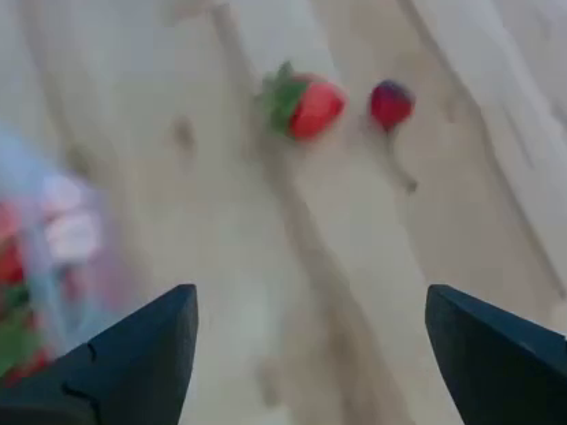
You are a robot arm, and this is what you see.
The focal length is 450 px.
- How far sideways must you move the gripper to be aligned with the fruit located at x=391, y=101? Answer in a sentence.
- Seen from the wrist camera, the fruit located at x=391, y=101 is offset from the fingertips by 4.3 centimeters right.
- to reach the strawberry located at x=303, y=100 the gripper should move how much each direction in its frame
Answer in a sentence.
- For the jaws to reach the strawberry located at x=303, y=100, they need to travel 0.0 centimeters left, 3.7 centimeters up and 12.8 centimeters forward.
- How far must the end effector move forward until its tips are level with the fruit located at x=391, y=101? Answer in a sentence.
- Along where the gripper points, the separation between its tips and the fruit located at x=391, y=101 is 12.9 centimeters.
- Give the up/down error between the gripper's forward axis and the fruit located at x=391, y=101, measured in the wrist camera view. Answer in a sentence.
- Measured in the wrist cam image, the fruit located at x=391, y=101's vertical distance from the end effector's aim line is 3.7 centimeters up.
